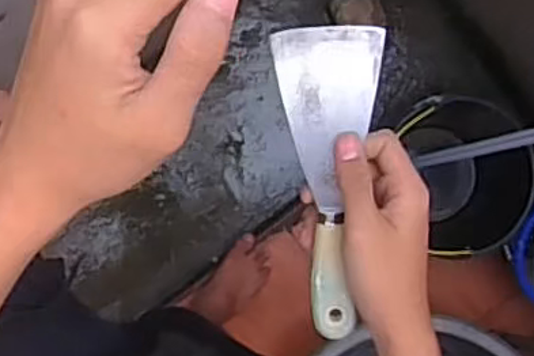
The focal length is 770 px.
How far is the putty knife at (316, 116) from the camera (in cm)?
50.7
